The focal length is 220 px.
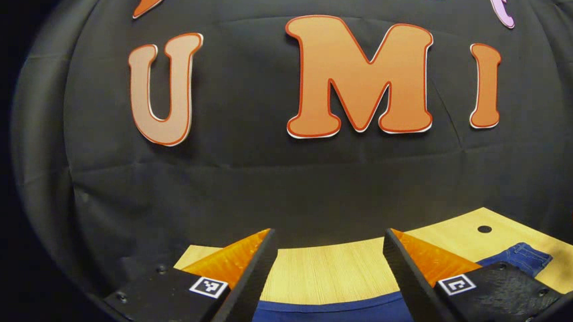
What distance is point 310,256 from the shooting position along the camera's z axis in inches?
23.47

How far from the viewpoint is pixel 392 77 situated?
1.269ft

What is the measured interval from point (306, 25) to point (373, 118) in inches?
11.19

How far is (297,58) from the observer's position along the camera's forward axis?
1.341 ft

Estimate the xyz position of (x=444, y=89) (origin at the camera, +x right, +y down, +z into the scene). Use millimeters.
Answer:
(402, -206, 409)

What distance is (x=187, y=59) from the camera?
403mm

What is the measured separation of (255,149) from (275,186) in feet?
0.376

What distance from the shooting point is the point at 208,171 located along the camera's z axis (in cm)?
53.4

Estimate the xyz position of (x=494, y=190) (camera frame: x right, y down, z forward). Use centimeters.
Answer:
(78.1, 16.2, 52.6)

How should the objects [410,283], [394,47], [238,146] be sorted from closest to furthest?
[410,283]
[394,47]
[238,146]

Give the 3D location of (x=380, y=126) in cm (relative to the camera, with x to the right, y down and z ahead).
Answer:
(21.1, -8.7, 44.4)

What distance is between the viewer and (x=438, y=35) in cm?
35.5

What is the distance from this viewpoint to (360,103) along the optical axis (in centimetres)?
42.4

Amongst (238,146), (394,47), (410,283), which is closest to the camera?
(410,283)

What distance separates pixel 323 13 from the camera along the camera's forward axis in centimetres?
36.1

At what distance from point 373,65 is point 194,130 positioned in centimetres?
45.3

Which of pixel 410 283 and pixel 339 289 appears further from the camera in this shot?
pixel 339 289

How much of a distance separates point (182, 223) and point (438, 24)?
0.983m

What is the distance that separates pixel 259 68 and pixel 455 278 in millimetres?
486

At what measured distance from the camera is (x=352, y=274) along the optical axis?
0.492 meters

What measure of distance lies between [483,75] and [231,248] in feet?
2.457

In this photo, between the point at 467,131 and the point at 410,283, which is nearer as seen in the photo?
the point at 410,283
